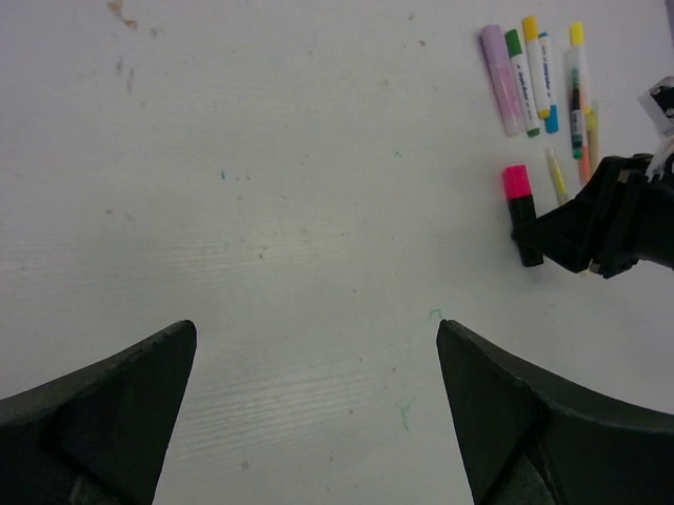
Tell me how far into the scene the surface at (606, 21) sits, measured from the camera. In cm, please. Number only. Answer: 56.7
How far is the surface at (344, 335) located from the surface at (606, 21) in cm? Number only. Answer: 58.7
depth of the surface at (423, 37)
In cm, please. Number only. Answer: 40.3
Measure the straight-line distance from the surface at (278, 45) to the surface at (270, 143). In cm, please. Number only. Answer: 8.4
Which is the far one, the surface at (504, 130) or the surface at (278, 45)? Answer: surface at (504, 130)
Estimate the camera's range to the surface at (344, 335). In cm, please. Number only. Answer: 32.4
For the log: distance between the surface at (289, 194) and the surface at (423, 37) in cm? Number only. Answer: 22.5
